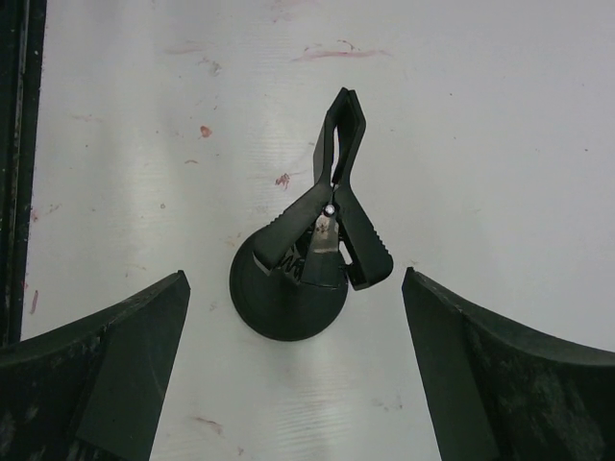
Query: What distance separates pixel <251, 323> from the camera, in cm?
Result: It's about 33.8 centimetres away.
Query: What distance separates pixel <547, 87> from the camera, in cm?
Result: It's about 44.2 centimetres away.
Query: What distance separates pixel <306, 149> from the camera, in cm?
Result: It's about 38.7 centimetres away.
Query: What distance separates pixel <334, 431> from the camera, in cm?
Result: It's about 33.3 centimetres away.
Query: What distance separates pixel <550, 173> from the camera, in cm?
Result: It's about 41.7 centimetres away.
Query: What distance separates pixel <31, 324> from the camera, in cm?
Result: It's about 32.2 centimetres away.
